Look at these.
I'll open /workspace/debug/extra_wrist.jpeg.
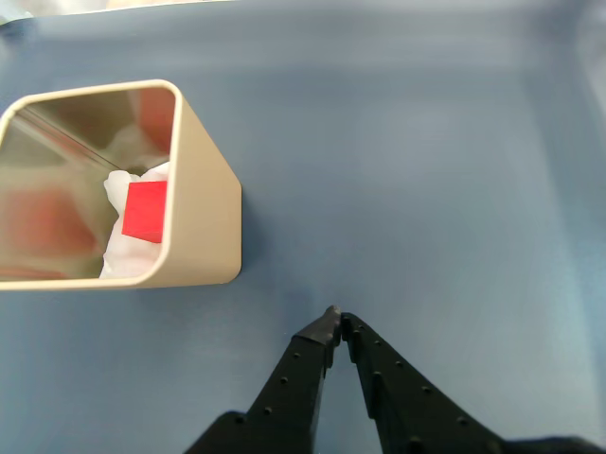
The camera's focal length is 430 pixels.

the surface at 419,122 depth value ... 21.2 cm
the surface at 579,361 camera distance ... 16.5 cm
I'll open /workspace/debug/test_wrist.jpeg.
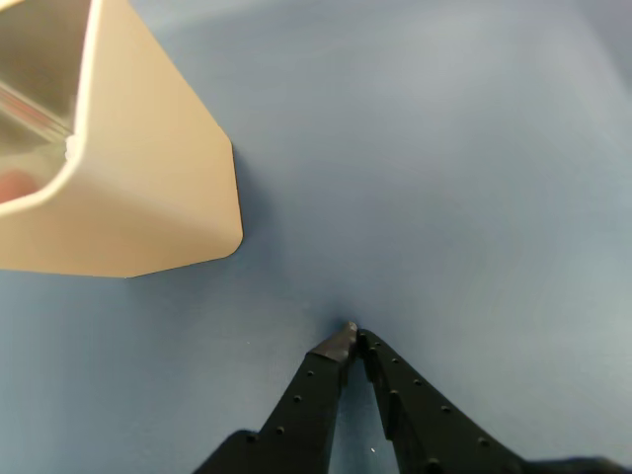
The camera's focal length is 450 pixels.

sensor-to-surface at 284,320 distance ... 15.2 cm
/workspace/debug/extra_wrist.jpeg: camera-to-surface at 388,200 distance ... 20.3 cm
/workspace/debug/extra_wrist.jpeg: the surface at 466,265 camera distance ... 18.9 cm
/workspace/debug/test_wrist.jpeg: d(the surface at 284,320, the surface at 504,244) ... 7.9 cm
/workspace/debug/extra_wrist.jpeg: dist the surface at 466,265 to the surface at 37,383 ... 23.5 cm
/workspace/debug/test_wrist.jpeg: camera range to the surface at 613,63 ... 14.2 cm
